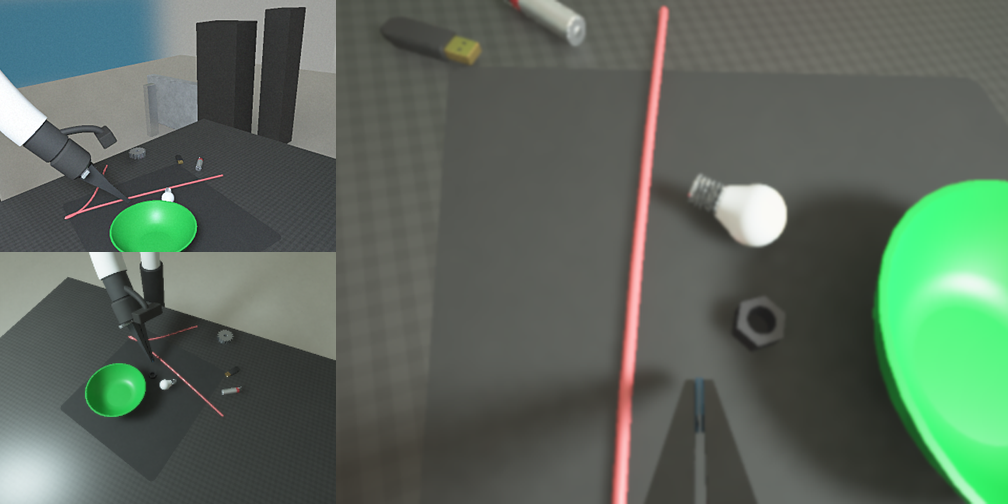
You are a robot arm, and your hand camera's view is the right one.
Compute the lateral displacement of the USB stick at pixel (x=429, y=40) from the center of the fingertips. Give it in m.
Best guess: 0.133 m to the left.
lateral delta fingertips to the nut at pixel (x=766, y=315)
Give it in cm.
2.9 cm to the right to line up with the nut at pixel (x=766, y=315).
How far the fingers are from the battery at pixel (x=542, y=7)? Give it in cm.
21.7 cm.
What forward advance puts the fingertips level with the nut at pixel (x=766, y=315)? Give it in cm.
That'd be 3.0 cm.
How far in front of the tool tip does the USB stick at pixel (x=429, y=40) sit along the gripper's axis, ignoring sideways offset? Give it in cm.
Around 9.4 cm to go.
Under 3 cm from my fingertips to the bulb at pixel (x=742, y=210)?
no
